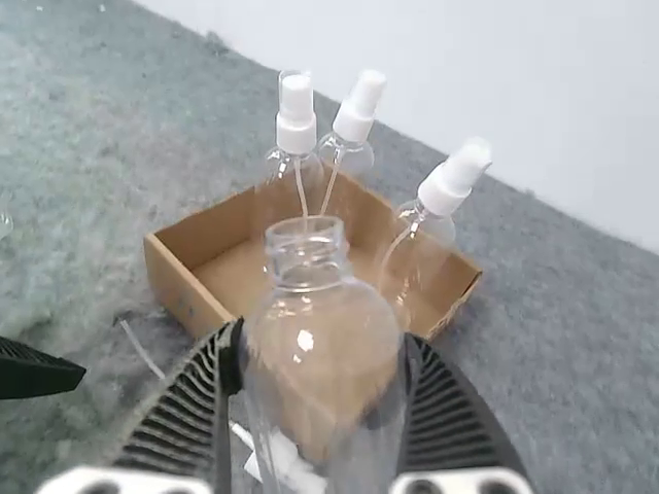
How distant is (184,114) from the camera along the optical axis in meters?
0.465

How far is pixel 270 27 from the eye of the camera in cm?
53.5

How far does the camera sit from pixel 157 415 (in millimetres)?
90

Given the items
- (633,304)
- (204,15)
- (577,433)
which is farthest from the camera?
(204,15)

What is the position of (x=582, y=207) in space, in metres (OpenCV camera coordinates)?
(0.250, -0.041, 0.479)

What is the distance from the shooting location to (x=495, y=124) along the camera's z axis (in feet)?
1.548

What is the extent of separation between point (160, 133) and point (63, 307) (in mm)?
203

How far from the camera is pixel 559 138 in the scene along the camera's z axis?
0.452 m

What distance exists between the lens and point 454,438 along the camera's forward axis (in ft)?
0.287

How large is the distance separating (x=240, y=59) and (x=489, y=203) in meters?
0.345

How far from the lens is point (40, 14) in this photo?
547 mm

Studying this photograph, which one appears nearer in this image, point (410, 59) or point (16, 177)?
point (16, 177)

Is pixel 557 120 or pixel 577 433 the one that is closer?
pixel 577 433

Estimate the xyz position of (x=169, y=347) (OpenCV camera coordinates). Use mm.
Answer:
(-105, 61, 287)

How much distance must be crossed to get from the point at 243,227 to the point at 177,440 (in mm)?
271

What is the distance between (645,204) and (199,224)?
41.3 cm

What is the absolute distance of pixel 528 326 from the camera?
1.168ft

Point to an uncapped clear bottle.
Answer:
(318, 344)
